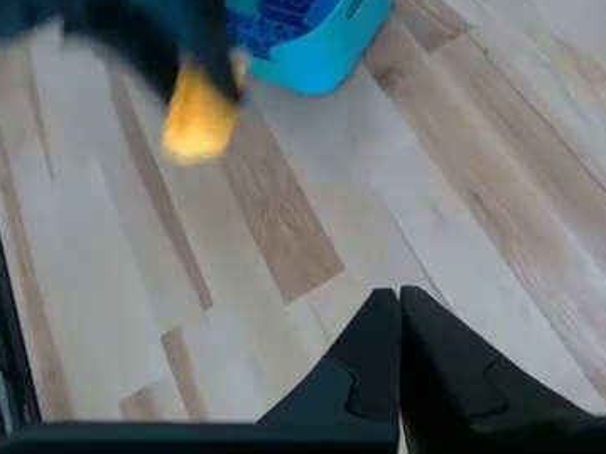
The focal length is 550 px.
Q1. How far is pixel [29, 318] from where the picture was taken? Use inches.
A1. 16.8 inches

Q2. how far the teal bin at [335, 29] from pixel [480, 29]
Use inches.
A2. 4.7 inches

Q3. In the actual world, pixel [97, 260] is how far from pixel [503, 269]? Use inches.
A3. 11.6 inches

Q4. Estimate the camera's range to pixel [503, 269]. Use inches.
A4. 13.0 inches

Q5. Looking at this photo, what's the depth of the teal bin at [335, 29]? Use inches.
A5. 14.1 inches

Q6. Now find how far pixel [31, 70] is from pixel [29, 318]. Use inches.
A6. 9.7 inches

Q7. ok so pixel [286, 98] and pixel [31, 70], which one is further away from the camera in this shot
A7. pixel [31, 70]

